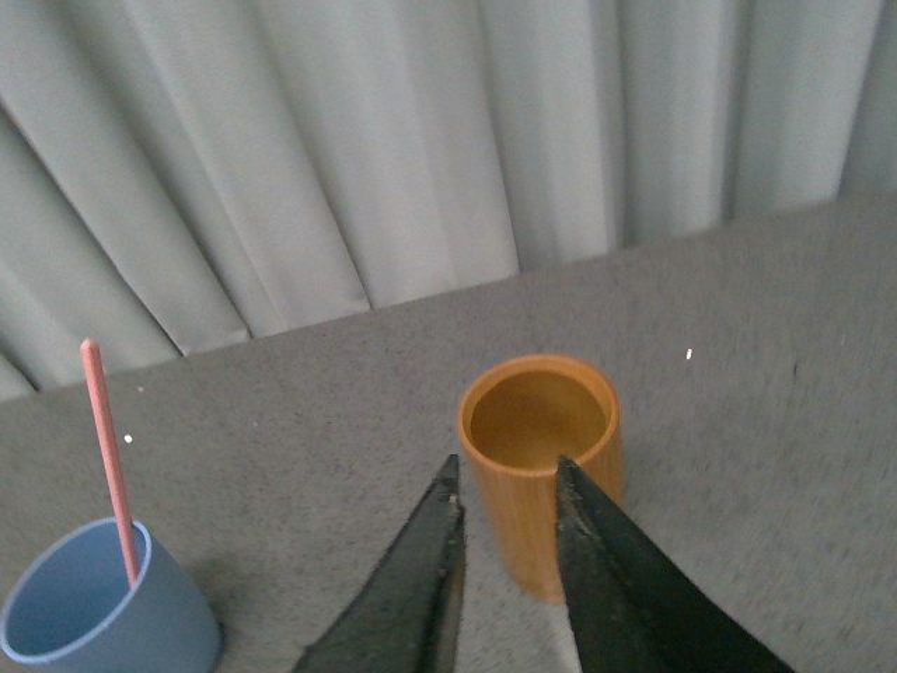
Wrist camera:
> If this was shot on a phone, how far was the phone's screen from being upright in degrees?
38
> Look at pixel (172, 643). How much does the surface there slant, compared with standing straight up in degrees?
7
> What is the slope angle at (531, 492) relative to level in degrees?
89
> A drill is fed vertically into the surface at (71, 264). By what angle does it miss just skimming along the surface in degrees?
2
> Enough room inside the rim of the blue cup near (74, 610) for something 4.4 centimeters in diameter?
yep
